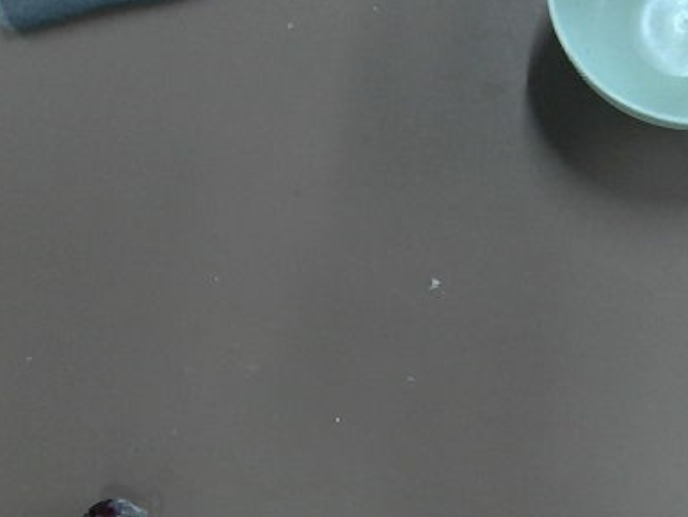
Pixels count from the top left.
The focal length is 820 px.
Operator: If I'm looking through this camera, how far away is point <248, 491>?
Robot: about 41.9 cm
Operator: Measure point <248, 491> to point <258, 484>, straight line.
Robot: about 0.7 cm
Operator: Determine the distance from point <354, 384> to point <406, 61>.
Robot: about 16.7 cm
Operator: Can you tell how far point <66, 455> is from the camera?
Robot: about 44.5 cm
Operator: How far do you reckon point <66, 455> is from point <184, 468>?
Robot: about 6.6 cm
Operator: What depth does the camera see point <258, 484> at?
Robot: about 41.8 cm
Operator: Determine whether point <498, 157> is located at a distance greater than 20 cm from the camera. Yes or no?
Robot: yes
